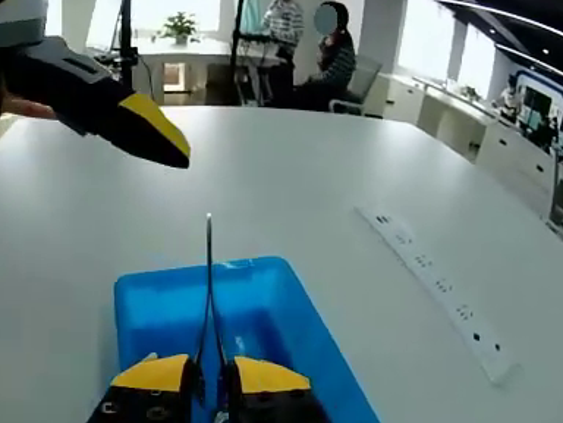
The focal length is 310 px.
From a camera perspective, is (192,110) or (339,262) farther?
(192,110)

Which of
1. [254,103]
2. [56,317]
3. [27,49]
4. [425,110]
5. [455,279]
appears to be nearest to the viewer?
[27,49]

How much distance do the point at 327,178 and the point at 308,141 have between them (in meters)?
0.152

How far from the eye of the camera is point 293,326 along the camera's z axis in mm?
206

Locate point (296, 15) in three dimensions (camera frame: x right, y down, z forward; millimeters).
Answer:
(202, -1538, 2118)

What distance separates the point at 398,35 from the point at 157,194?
457.7 cm

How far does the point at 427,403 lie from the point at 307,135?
538 mm

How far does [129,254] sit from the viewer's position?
260mm

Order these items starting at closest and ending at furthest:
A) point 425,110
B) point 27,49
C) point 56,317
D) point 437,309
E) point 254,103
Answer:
1. point 27,49
2. point 56,317
3. point 437,309
4. point 254,103
5. point 425,110

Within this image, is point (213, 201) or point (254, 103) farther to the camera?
point (254, 103)

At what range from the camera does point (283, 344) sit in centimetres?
21.3

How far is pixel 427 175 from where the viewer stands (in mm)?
596

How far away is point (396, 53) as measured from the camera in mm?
3933

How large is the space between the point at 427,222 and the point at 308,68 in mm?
4102

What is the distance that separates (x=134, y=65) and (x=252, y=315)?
868 mm

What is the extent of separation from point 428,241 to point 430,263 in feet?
0.163

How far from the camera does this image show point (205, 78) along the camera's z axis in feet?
8.729

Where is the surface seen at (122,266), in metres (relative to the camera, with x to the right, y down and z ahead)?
(-0.140, 0.050, 0.247)

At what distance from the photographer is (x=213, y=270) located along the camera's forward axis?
20.3cm

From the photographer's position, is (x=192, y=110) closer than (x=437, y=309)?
No

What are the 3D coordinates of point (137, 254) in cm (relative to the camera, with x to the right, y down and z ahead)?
(-13.3, 4.1, 26.4)

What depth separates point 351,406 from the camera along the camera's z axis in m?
0.148

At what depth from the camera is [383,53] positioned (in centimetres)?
378.9
